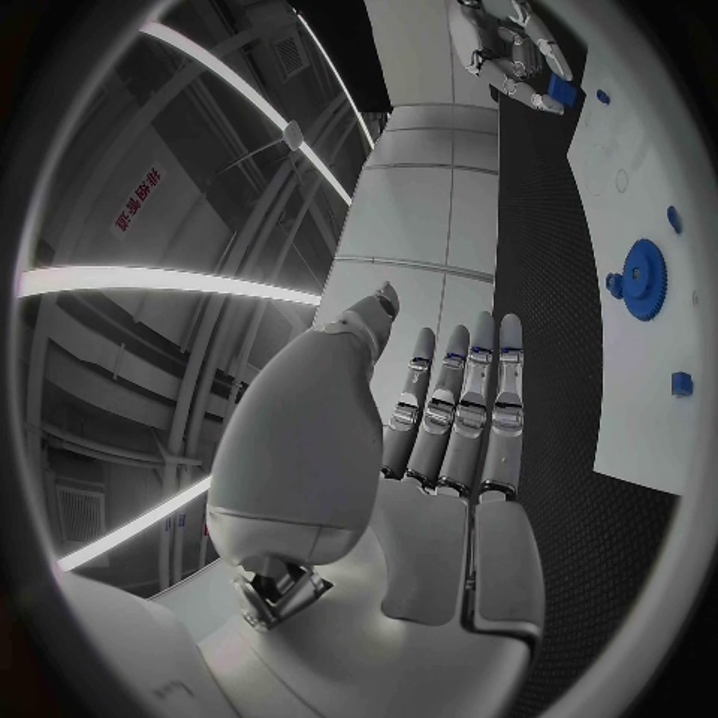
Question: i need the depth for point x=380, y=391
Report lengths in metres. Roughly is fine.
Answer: 1.14 metres

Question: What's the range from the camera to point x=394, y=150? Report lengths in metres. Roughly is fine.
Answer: 1.52 metres

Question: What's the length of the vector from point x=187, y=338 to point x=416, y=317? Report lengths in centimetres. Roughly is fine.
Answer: 210 centimetres

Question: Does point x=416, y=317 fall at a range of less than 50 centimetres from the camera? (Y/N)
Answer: N

